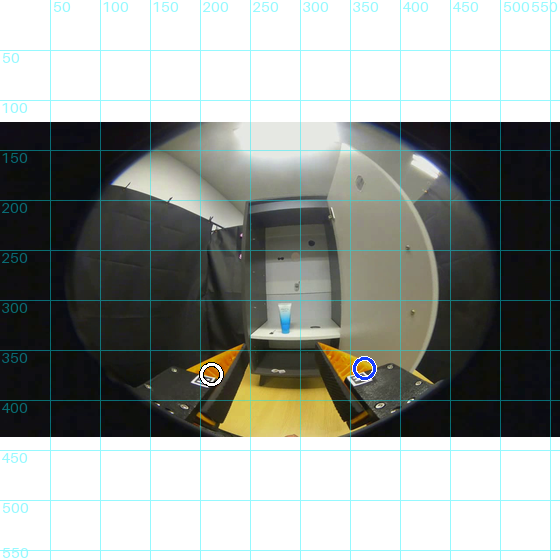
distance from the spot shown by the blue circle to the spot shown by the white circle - 117 mm
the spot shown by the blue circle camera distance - 72 mm
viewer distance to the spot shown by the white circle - 73 mm
